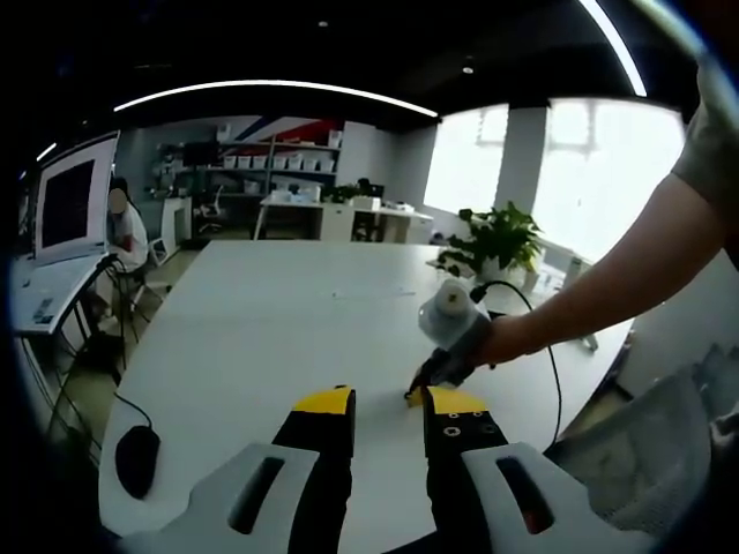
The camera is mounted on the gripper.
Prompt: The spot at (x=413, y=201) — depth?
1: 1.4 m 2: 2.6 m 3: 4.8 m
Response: 3

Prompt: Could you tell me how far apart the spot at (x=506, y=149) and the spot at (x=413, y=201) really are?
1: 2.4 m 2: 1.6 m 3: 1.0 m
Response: 1

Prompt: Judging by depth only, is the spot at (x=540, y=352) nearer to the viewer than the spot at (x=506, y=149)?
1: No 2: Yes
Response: 2

